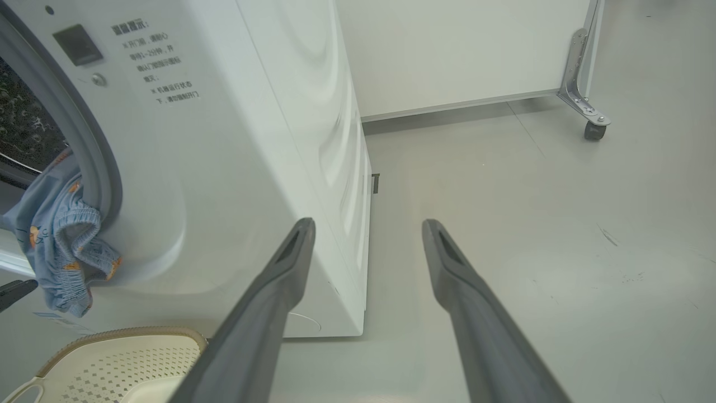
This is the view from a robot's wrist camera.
Input: Judging by depth only, is the spot at pixel (653,160) nearer to the viewer than the machine at (252,140)?
1) Yes
2) No
Output: 2
Input: What is the range offset of the caster at (593,126) behind the spot at pixel (60,209)?
1) 40.0 centimeters
2) 22.0 centimeters
3) 132.9 centimeters
4) 72.9 centimeters
Output: 1
Input: Measure how far the machine at (252,140) and the caster at (593,126) are from each other.
1) 124.3 centimeters
2) 52.7 centimeters
3) 34.3 centimeters
4) 80.9 centimeters
Output: 4
Input: Camera distance of the spot at pixel (602,211)?
1) 124.8 centimeters
2) 51.8 centimeters
3) 80.4 centimeters
Output: 2
Input: Tell me if the spot at pixel (358,80) is beyond 100 centimeters from the camera.
1) No
2) Yes
Output: 1
Input: How far back from the lens is the spot at pixel (259,48)?
1) 13.4 centimeters
2) 9.4 centimeters
3) 19.2 centimeters
Output: 3
Input: Out of the spot at pixel (496,247) and the spot at pixel (259,250), which is closer in?
1) the spot at pixel (259,250)
2) the spot at pixel (496,247)
Output: 1
